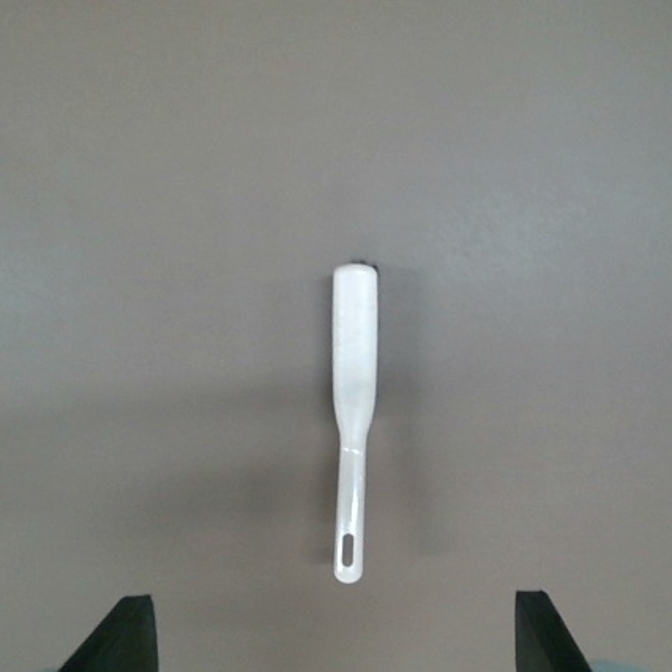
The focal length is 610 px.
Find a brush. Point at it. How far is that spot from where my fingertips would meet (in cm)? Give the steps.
Where the fingertips would meet: at (336, 603), depth ≈ 16.4 cm
Brush: at (354, 395), depth ≈ 53.7 cm
Ahead = object depth - fingertip depth = 53.7 - 16.4 = 37.3 cm
Right of the fingertips ≈ -0.9 cm
Down from the fingertips ≈ -4.7 cm
Total distance = sqrt(ahead^2 + right^2 + down^2) = sqrt(37.3^2 + (-0.9)^2 + (-4.7)^2) = 37.6 cm
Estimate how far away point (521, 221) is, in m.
0.56
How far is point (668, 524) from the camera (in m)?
0.59
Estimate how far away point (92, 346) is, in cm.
59.6
